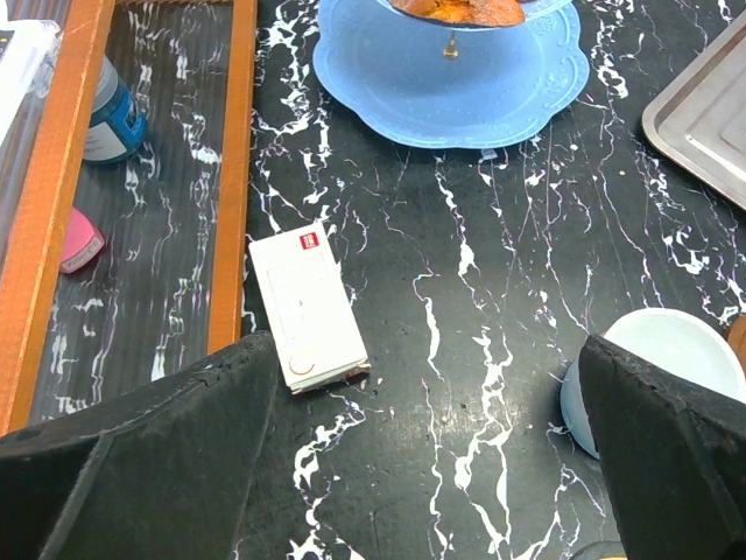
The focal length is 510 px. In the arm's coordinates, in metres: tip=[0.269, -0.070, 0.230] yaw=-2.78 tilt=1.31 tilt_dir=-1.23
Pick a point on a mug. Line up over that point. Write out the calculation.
Mug: at (664, 335)
Where the gripper would land: (408, 444)
Error right in the image ≈ 0.149 m
Error up in the image ≈ 0.051 m
Image right, in the arm's axes = (cos(yaw), sin(yaw)) = (cos(-2.78), sin(-2.78)) = (-0.935, -0.354)
Image up, in the arm's axes = (-sin(yaw), cos(yaw)) = (0.354, -0.935)
Move = error right × image right + error up × image up = 0.149 × (-0.935, -0.354) + 0.051 × (0.354, -0.935) = (-0.121, -0.100) m
Target = tip + move = (0.269, -0.070) + (-0.121, -0.100) = (0.148, -0.170) m
Length of the move = √((-0.121)² + (-0.100)²) = 0.157 m
Already lined up (within 0.02 m)? 0.157 ≥ 0.02, so no
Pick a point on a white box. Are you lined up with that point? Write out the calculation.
White box: at (304, 298)
Where the gripper would land: (408, 444)
Error right in the image ≈ -0.074 m
Error up in the image ≈ 0.091 m
Image right, in the arm's axes = (cos(yaw), sin(yaw)) = (cos(-2.78), sin(-2.78)) = (-0.935, -0.354)
Image up, in the arm's axes = (-sin(yaw), cos(yaw)) = (0.354, -0.935)
Move = error right × image right + error up × image up = -0.074 × (-0.935, -0.354) + 0.091 × (0.354, -0.935) = (0.101, -0.059) m
Target = tip + move = (0.269, -0.070) + (0.101, -0.059) = (0.370, -0.129) m
Length of the move = √(0.101² + (-0.059)²) = 0.117 m
Lined up (within 0.02 m)? 0.117 ≥ 0.02, so no
